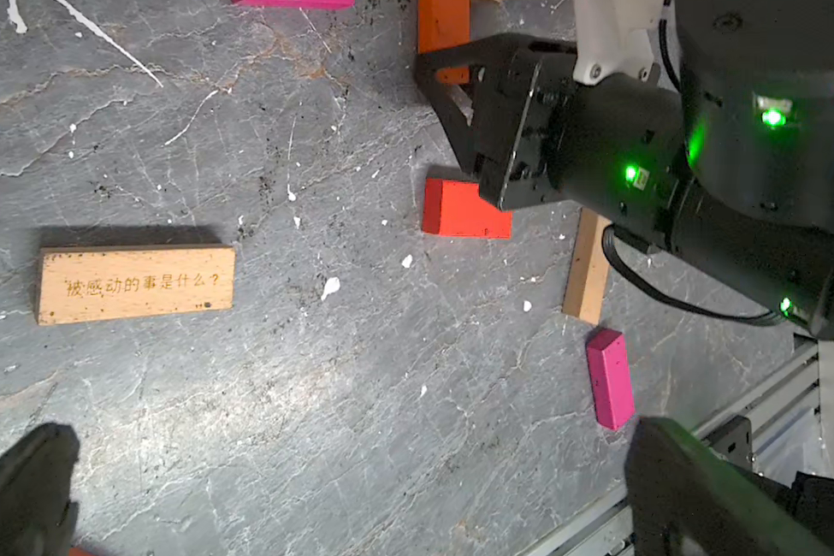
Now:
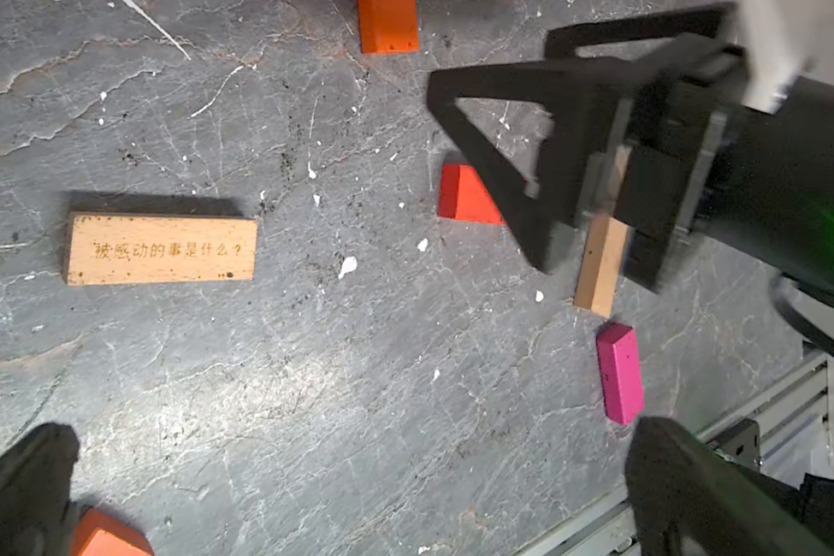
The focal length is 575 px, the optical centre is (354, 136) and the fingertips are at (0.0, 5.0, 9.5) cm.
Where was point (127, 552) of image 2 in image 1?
out of view
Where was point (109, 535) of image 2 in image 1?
out of view
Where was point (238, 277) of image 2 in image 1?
[216, 306]
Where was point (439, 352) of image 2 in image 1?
[425, 368]
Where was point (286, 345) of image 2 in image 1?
[268, 370]
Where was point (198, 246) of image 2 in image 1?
[174, 278]
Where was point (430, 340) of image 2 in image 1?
[417, 356]
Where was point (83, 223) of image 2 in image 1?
[53, 261]
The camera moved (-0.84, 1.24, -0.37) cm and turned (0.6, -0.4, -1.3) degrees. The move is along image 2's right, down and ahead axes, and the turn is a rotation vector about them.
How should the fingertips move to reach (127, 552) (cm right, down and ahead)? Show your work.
Same point in image 1: out of view, so can't triangulate
Depth by eye ≈ 22.3 cm
Right of the camera ≈ -8.8 cm
Down from the camera ≈ 15.2 cm
From the fingertips = (right, down, depth) - fingertips = (-8.8, 15.2, 22.3) - (0.0, 5.0, 9.5) = (-8.8, 10.2, 12.8) cm
If I closed now, would that point be between the fingertips? no
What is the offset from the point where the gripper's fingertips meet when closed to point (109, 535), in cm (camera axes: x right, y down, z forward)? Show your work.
Same point in image 1: out of view, so can't triangulate
Depth by eye ≈ 21.9 cm
Right of the camera ≈ -9.4 cm
Down from the camera ≈ 14.3 cm
From the fingertips = (right, down, depth) - fingertips = (-9.4, 14.3, 21.9) - (0.0, 5.0, 9.5) = (-9.4, 9.3, 12.4) cm
If I closed now, would that point be between the fingertips? no
